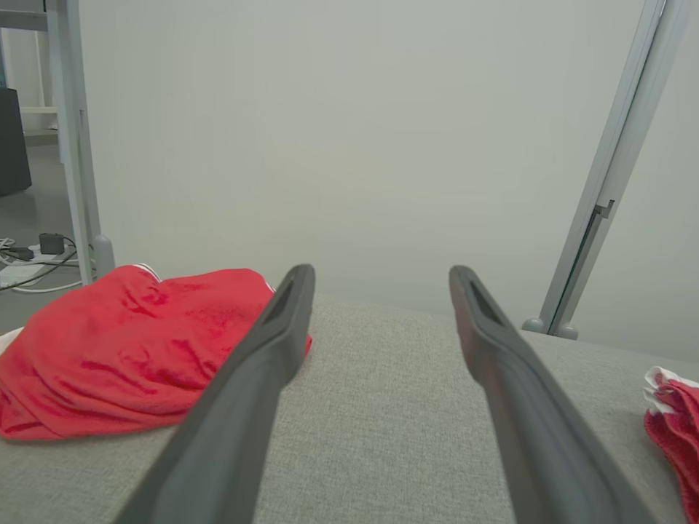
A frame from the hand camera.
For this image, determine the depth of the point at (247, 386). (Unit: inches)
2.8 in
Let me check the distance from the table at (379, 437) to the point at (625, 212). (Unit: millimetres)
604 mm
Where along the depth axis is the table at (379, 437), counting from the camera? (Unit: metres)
0.258 m
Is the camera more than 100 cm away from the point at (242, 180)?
no
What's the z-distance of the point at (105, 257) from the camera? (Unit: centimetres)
87.7 cm
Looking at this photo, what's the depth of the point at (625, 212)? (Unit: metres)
0.575 m
